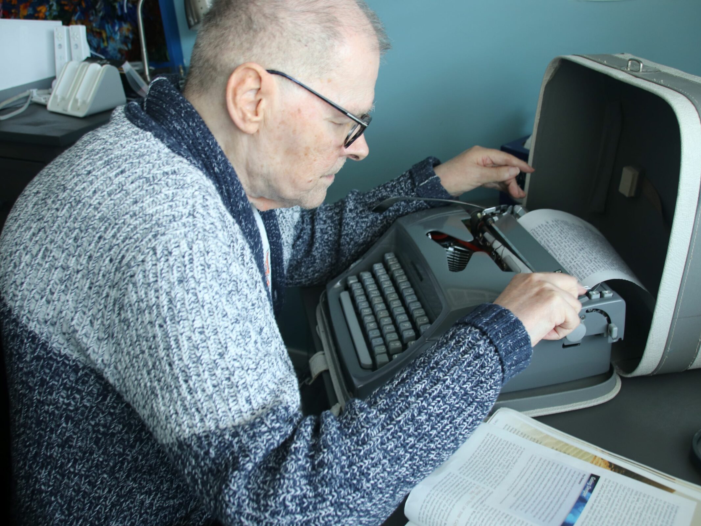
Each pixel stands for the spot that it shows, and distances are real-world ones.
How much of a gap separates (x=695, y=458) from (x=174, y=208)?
2.33 ft

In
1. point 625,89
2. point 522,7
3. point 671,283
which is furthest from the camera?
point 522,7

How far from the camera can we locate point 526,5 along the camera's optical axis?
138 centimetres

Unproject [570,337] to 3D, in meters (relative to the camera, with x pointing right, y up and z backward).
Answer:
(0.31, -0.10, -0.79)

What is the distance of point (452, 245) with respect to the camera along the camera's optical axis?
1.04m

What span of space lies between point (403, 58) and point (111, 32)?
105cm

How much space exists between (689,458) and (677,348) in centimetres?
16

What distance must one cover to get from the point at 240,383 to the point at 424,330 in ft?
1.15

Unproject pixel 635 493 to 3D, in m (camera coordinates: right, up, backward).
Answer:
(0.33, -0.27, -0.66)

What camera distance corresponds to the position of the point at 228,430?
0.58 m

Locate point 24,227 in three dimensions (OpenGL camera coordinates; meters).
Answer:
(-0.40, 0.04, -0.71)

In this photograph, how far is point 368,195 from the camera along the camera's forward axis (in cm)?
124

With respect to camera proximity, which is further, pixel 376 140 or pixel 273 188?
pixel 376 140

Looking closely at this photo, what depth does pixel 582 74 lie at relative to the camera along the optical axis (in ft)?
3.56

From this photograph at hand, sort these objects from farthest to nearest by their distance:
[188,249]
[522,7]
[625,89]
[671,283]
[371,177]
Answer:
[371,177] > [522,7] > [625,89] > [671,283] > [188,249]

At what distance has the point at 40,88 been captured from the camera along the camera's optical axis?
1866 millimetres

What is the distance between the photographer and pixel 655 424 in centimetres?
79

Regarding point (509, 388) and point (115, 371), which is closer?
point (115, 371)

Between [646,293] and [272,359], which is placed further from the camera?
[646,293]

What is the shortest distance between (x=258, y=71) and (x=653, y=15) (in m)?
1.09

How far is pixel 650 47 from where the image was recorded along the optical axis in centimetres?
137

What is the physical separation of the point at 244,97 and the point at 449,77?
0.87 meters

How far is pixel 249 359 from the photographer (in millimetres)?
609
